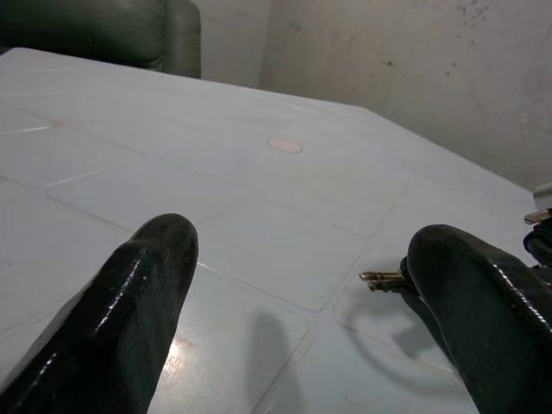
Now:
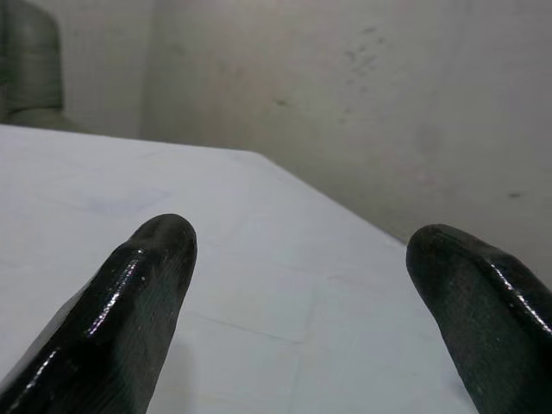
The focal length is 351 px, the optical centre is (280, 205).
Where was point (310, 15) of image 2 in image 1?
out of view
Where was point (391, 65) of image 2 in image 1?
[505, 15]
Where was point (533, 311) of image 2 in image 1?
on the gripper
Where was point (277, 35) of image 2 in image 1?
[388, 0]
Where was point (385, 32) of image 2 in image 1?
out of view
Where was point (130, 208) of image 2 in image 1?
[271, 124]
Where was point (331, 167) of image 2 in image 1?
[435, 120]
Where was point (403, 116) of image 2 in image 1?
[514, 66]
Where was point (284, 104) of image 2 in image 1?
[391, 65]
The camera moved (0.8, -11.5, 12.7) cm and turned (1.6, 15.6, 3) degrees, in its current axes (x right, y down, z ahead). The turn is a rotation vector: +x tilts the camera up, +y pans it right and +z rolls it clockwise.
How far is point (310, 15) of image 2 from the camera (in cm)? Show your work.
Same point in image 1: out of view, so can't triangulate
Estimated depth: about 85.5 cm
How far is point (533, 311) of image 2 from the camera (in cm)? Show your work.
Same point in image 1: it moves with the camera, so can't triangulate
Estimated depth: about 6.1 cm
